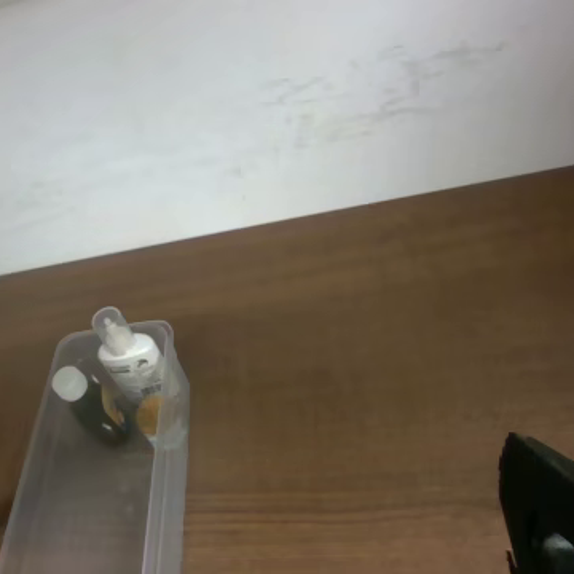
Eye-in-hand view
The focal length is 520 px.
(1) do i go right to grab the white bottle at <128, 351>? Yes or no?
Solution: No.
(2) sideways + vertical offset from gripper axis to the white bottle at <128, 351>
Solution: Left by 0.086 m / down by 0.208 m.
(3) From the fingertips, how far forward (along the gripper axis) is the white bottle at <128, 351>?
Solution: 0.378 m.
